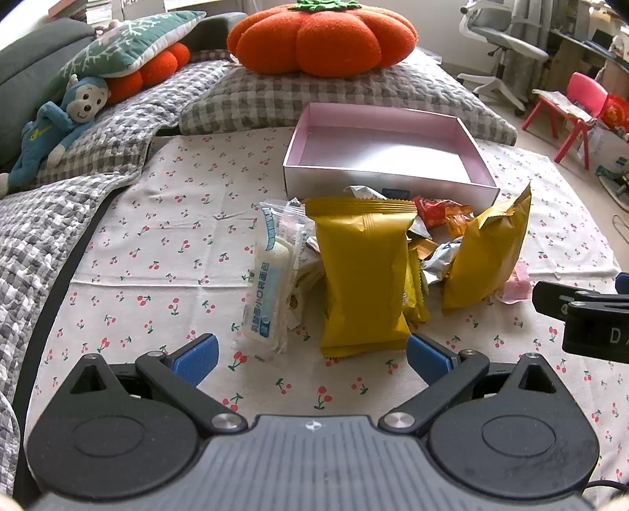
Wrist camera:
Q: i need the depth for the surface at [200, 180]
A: Around 15.2 inches.
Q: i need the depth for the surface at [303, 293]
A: Around 9.8 inches.
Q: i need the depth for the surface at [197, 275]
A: Around 11.2 inches.
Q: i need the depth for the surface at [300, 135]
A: Around 14.7 inches.
